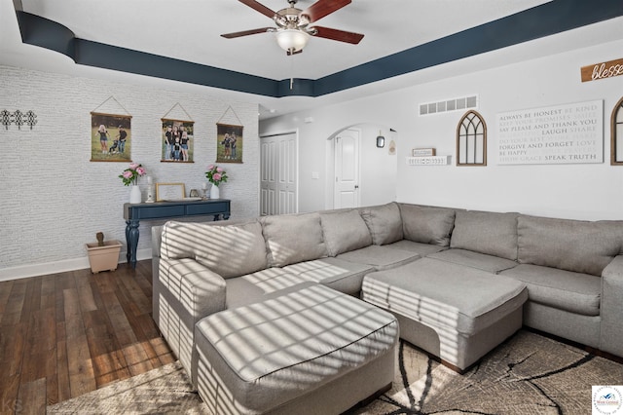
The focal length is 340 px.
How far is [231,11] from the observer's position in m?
2.94

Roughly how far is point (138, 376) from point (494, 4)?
12.4 feet

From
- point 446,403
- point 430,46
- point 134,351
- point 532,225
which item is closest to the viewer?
point 446,403

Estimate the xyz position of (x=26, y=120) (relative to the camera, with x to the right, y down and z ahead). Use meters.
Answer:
(-3.27, -1.00, 3.94)

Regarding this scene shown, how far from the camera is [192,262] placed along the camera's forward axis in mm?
2312

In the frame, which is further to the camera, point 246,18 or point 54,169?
point 54,169

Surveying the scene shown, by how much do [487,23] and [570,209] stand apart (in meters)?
1.90

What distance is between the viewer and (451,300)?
2156mm

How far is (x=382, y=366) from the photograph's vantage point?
1.85 meters

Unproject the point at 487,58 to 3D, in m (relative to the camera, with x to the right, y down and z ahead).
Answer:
(1.73, -1.46, 3.38)

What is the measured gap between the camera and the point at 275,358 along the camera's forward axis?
1444 millimetres

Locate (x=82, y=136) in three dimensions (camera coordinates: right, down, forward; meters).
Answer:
(-2.88, -0.89, 4.30)

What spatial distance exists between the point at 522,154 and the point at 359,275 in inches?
87.0

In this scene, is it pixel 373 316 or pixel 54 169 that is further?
pixel 54 169

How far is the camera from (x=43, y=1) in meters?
2.85

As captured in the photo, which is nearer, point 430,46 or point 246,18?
point 246,18

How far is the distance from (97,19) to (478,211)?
4.17m

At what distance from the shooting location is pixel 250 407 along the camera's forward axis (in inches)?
52.6

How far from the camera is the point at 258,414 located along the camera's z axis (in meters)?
1.36

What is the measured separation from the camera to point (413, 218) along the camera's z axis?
12.9ft

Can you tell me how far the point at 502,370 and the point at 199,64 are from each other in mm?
4605

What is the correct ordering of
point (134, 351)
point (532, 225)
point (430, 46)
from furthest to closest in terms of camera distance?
point (430, 46) > point (532, 225) > point (134, 351)

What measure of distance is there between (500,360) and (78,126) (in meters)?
5.03
